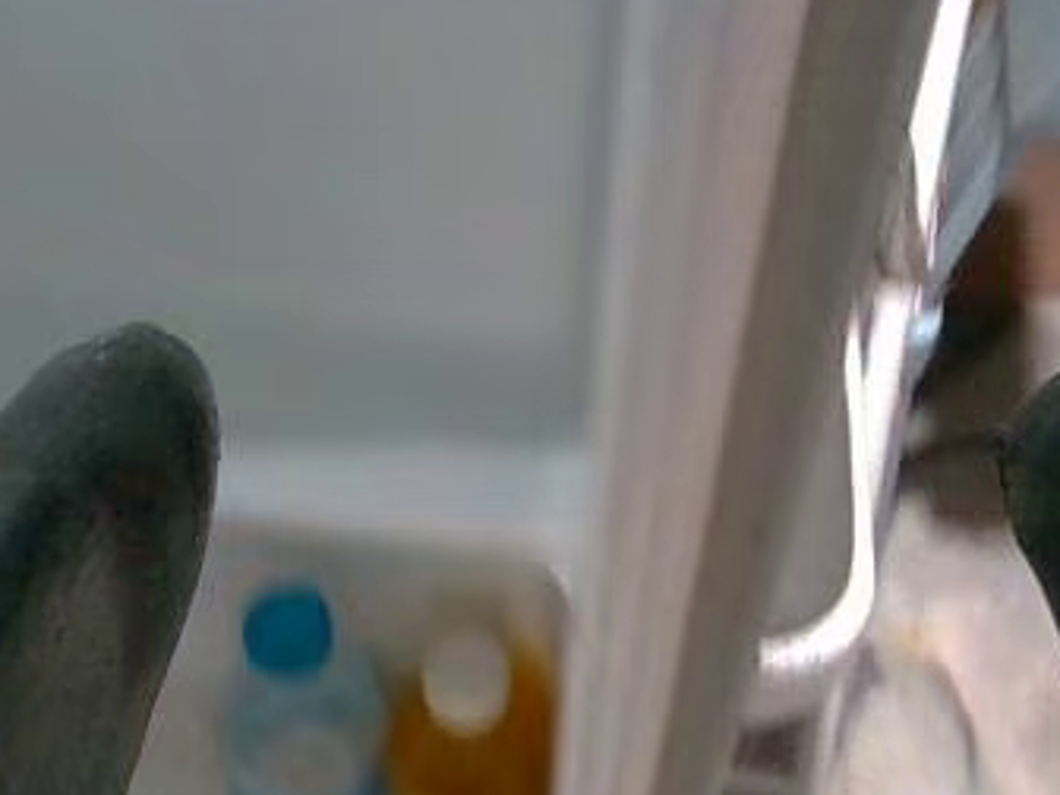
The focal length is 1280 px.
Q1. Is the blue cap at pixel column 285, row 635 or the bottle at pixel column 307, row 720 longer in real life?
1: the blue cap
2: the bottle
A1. 2: the bottle

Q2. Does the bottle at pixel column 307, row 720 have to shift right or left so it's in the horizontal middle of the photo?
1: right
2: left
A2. 1: right

